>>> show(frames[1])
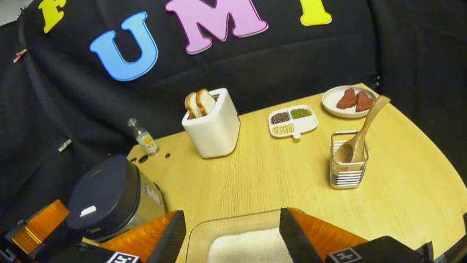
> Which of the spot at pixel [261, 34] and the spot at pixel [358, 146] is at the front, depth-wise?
The spot at pixel [358, 146]
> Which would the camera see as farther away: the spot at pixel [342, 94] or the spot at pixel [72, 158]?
The spot at pixel [72, 158]
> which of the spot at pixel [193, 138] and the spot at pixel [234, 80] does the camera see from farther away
The spot at pixel [234, 80]
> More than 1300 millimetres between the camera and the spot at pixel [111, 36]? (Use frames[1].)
No
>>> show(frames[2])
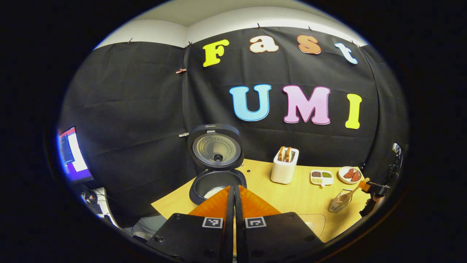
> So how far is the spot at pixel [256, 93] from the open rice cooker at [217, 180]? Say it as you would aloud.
Seven hundred twenty-seven millimetres
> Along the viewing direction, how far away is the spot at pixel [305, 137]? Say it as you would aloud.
Seven hundred fifty-six millimetres
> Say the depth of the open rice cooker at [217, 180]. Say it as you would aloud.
Five hundred eight millimetres
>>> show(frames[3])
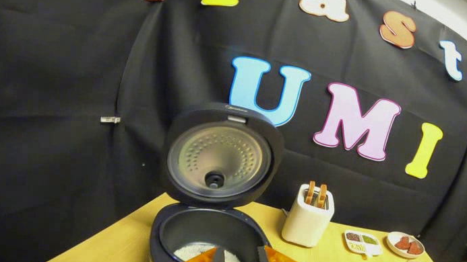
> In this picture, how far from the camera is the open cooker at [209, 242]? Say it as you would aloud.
Four hundred twenty-eight millimetres
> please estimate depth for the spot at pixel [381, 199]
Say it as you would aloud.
Seven hundred eighty-seven millimetres
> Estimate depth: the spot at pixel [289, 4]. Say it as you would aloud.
Eight hundred twenty-nine millimetres
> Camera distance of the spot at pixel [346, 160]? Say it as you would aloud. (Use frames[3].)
Eight hundred thirty-seven millimetres
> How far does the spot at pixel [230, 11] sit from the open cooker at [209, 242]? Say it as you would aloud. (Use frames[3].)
One thousand forty-six millimetres
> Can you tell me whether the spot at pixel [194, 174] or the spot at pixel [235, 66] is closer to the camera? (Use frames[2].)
The spot at pixel [235, 66]
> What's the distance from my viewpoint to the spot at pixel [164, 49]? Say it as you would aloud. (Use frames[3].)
Nine hundred forty-six millimetres
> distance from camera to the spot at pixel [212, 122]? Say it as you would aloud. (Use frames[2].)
One thousand fifty-four millimetres
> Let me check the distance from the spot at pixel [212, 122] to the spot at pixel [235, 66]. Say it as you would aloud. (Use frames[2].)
Six hundred eight millimetres
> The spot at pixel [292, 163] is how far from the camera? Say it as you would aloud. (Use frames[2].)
Five hundred twenty-nine millimetres
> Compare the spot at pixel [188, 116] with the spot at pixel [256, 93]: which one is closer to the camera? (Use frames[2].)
The spot at pixel [256, 93]
